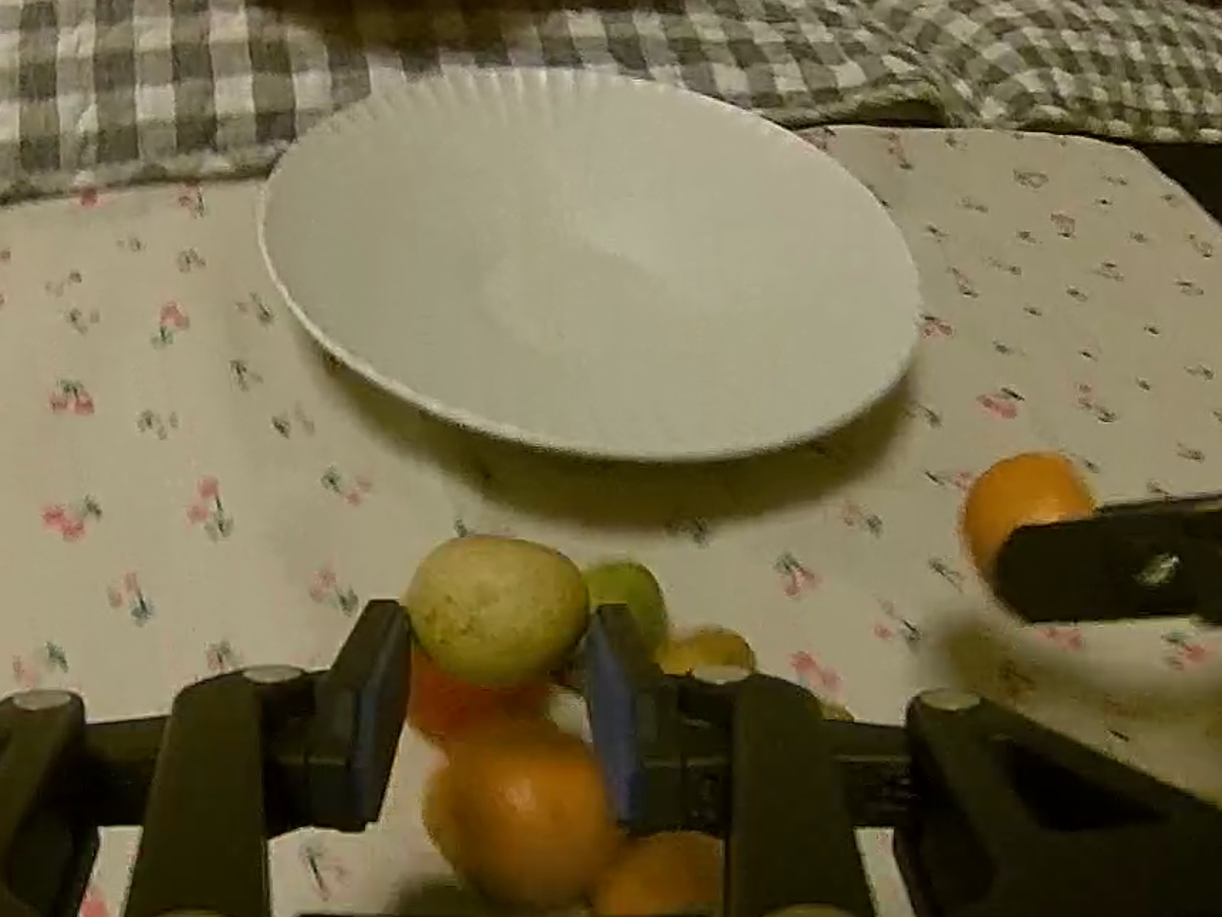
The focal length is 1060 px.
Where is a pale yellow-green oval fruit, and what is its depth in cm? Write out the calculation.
Location: (500, 613)
Edges: (477, 684), (513, 539)
Span in pixels = √((513 - 477)² + (684 - 539)²) = 149 px
Physical span ≈ 2.2 cm
Depth = focal length · physical span / span in pixels = 1060 · 2.2 / 149 = 15.7 cm
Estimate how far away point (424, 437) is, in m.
0.304
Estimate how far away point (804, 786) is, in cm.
8.1
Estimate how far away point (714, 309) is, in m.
0.356
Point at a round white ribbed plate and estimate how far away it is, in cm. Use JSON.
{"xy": [556, 260], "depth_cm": 37.4}
